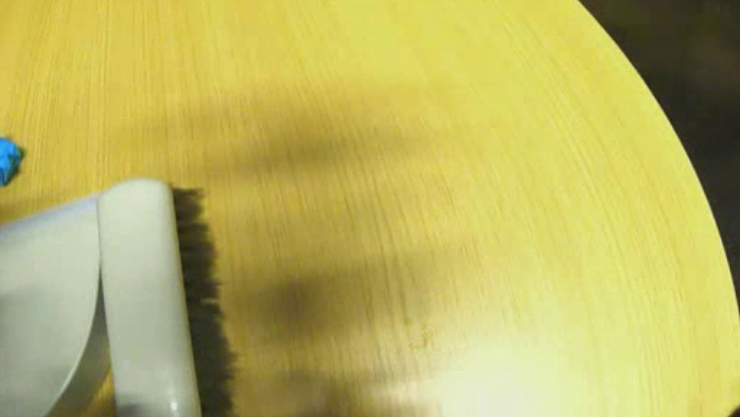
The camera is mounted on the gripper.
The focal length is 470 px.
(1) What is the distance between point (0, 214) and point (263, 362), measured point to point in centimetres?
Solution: 20.4
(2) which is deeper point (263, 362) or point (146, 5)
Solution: point (146, 5)
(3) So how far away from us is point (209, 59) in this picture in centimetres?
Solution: 28.1
